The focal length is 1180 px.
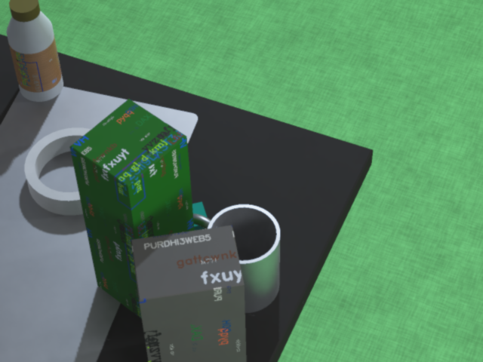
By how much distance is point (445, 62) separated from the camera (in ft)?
7.354

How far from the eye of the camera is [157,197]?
3.281ft

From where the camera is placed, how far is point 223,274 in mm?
952

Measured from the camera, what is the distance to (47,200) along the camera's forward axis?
3.891 feet

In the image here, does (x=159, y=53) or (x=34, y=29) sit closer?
(x=34, y=29)

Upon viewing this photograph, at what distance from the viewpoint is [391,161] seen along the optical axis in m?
2.091

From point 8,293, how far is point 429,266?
97.0cm

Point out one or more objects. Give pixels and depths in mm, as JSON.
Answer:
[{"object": "box", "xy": [130, 191], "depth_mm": 960}]

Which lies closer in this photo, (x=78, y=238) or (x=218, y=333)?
(x=218, y=333)

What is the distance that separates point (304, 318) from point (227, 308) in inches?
36.74

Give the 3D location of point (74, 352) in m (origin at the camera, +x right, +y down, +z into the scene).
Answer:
(-0.155, 0.159, 1.095)

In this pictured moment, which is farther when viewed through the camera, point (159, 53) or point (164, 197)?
point (159, 53)

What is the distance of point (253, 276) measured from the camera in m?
1.075

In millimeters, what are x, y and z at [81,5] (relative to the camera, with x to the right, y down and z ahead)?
(-320, -350, 2360)

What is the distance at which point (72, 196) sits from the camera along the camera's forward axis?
46.47 inches

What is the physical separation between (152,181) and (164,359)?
0.514ft

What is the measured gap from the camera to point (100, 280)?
112.5 cm

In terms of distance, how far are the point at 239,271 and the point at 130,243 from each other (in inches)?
4.64
